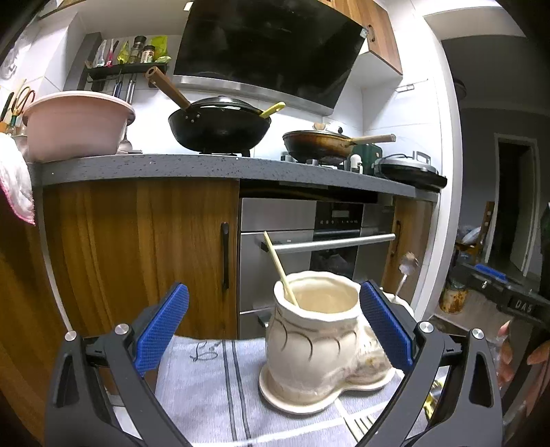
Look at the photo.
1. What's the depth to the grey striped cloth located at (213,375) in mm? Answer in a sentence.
From the look of it, the grey striped cloth located at (213,375) is 221 mm from the camera.
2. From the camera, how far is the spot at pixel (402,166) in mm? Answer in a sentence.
The spot at pixel (402,166) has a depth from the camera of 754 mm.
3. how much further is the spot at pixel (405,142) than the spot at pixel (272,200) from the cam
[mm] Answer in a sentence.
From the viewpoint, the spot at pixel (405,142) is farther than the spot at pixel (272,200) by approximately 530 mm.
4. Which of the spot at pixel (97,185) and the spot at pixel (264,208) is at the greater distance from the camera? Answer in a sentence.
Between the spot at pixel (97,185) and the spot at pixel (264,208), the more distant from the lens is the spot at pixel (264,208).
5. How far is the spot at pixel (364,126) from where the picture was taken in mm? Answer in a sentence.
From where the picture was taken, the spot at pixel (364,126) is about 1278 mm away.
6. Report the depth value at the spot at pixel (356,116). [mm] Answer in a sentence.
From where the picture was taken, the spot at pixel (356,116) is about 1259 mm away.
